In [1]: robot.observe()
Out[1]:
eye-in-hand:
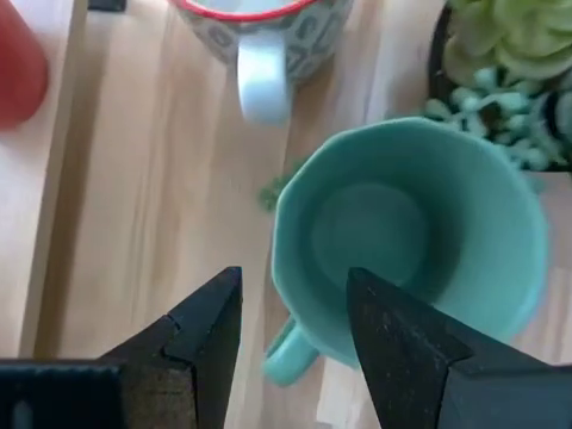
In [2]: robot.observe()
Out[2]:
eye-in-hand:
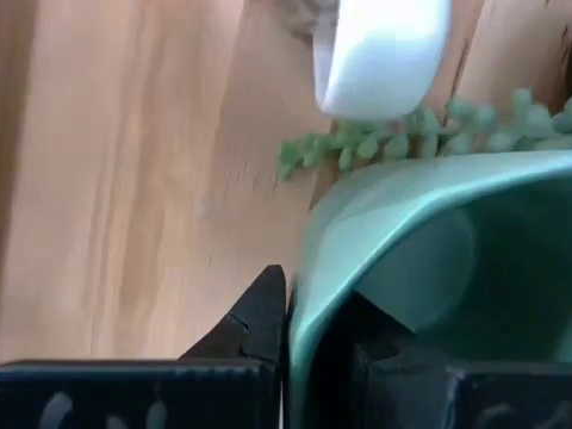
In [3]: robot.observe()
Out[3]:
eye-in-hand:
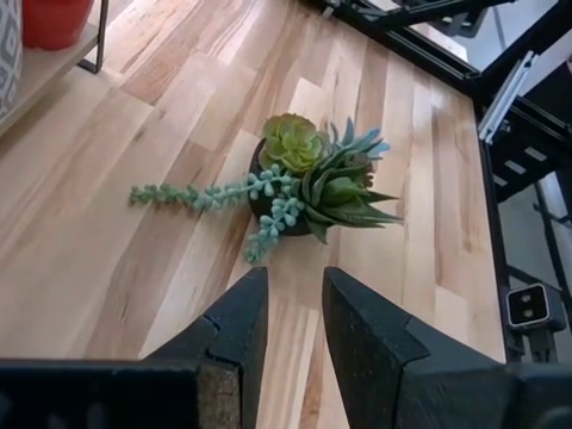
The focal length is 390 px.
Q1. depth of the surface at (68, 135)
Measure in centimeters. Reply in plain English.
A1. The depth is 32.6 centimeters.

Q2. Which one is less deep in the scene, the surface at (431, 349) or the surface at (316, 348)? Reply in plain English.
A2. That would be the surface at (431, 349).

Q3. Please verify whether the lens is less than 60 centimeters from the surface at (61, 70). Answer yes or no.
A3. yes

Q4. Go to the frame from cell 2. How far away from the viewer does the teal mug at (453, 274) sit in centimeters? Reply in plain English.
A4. It's 15.2 centimeters away.

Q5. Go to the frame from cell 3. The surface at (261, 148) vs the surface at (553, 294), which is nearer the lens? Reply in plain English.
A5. That would be the surface at (261, 148).

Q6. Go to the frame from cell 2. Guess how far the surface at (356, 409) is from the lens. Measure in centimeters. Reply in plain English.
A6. I'd say 6.6 centimeters.

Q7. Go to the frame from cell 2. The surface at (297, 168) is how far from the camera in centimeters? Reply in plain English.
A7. Maybe 15.3 centimeters.

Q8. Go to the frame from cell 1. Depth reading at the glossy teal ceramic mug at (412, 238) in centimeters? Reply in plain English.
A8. Estimated at 21.8 centimeters.

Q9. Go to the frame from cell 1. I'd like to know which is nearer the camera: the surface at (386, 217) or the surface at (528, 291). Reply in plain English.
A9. It looks like the surface at (528, 291) is nearer.

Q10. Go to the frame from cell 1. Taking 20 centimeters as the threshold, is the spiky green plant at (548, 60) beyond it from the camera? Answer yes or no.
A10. no

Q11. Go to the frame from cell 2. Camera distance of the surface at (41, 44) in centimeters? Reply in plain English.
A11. 14.7 centimeters.

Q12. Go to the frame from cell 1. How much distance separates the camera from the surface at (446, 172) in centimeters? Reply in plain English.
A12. The depth is 16.0 centimeters.

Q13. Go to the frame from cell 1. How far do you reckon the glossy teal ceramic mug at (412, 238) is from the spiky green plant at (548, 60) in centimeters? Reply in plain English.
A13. Straight line: 10.4 centimeters.

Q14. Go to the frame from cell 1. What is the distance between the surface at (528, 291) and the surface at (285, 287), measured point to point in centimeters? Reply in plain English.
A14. Approximately 7.8 centimeters.

